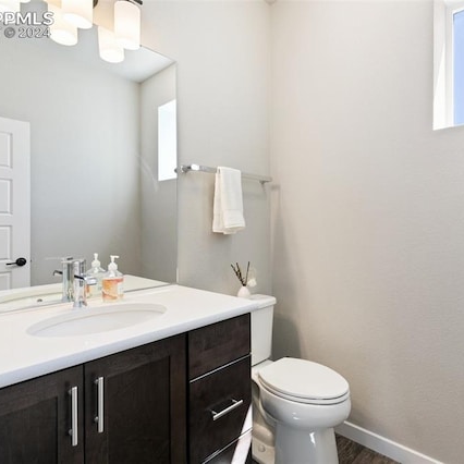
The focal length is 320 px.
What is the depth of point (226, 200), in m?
1.69
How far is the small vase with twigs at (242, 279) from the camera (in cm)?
185.4
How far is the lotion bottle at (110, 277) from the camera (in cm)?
125.2
